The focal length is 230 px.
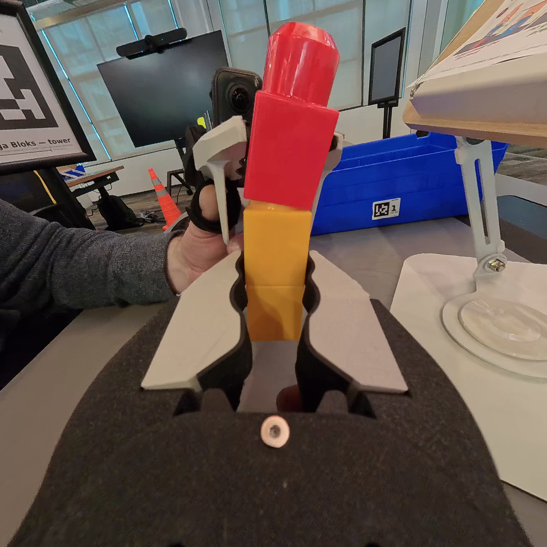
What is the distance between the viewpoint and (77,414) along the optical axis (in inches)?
2.16

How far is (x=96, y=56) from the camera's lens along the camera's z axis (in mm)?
3921

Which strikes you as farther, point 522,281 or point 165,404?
point 522,281

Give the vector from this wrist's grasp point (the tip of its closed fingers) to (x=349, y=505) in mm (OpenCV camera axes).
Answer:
(12, 51, -103)

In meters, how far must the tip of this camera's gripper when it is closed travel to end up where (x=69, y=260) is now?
0.313

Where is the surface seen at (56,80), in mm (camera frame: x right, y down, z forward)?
(-541, -481, 572)

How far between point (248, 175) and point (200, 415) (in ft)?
0.280

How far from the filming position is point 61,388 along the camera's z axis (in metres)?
0.228

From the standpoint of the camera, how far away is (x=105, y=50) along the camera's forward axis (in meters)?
3.879

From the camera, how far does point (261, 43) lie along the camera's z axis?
384.7cm

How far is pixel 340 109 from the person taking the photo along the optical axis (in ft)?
14.317

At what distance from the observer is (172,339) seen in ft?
0.241

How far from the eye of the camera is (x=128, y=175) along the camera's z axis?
4975mm

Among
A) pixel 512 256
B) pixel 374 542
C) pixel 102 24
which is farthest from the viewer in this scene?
pixel 102 24

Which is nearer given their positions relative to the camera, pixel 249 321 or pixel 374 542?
pixel 374 542

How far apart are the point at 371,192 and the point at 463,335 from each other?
0.233 metres

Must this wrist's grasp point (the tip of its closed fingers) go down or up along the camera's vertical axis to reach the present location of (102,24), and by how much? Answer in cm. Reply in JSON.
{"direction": "up", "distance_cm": 400.1}

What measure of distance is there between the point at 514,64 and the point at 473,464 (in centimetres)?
15.3

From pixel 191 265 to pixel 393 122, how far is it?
17.765 feet

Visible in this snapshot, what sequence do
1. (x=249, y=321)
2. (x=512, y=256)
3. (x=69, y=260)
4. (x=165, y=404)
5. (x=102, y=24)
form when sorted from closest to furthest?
(x=165, y=404) < (x=249, y=321) < (x=512, y=256) < (x=69, y=260) < (x=102, y=24)

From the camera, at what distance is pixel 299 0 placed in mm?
3559

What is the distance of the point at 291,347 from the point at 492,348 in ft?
0.505

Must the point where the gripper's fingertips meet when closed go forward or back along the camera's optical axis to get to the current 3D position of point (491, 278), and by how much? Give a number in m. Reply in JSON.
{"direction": "forward", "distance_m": 0.090}

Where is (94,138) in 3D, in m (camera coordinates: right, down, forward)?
(-3.630, -2.745, 4.659)

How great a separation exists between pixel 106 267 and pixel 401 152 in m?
0.574

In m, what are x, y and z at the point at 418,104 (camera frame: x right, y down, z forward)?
(0.113, -0.131, 0.178)
